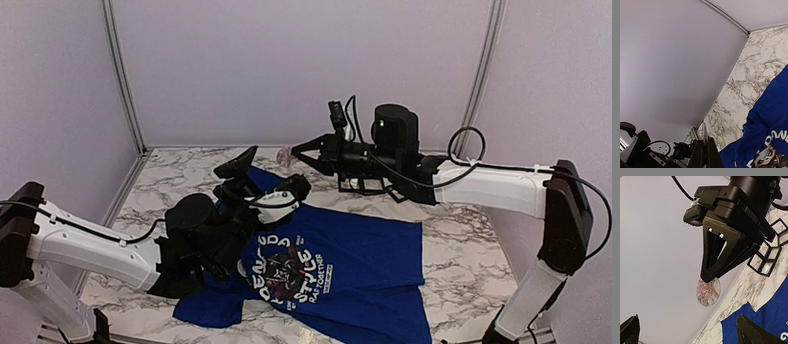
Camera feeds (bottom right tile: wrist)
Operator: Give the straight-line distance between the brooch seen at column 708, row 293 and the tool tip.
Robot: 5.7 cm.
